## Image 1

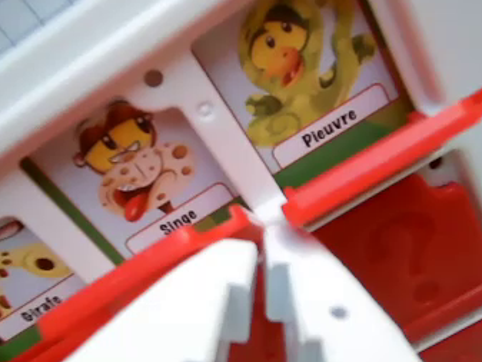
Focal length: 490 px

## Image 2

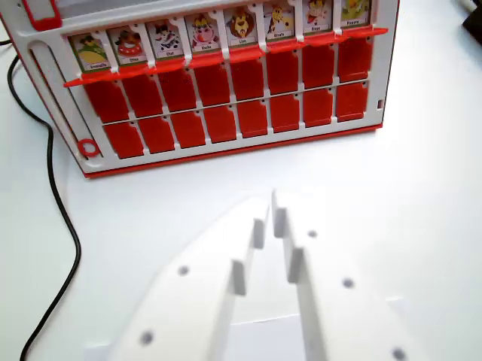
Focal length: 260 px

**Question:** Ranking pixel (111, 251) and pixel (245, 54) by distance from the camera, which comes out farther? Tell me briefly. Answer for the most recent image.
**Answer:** Probably pixel (111, 251).

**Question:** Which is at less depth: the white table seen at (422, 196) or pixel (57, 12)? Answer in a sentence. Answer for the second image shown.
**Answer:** The nearer one is pixel (57, 12).

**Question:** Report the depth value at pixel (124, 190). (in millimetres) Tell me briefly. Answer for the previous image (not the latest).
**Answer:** About 83 mm.

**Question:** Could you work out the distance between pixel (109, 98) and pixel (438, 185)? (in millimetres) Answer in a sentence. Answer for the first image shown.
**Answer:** My estimate is 57 mm.

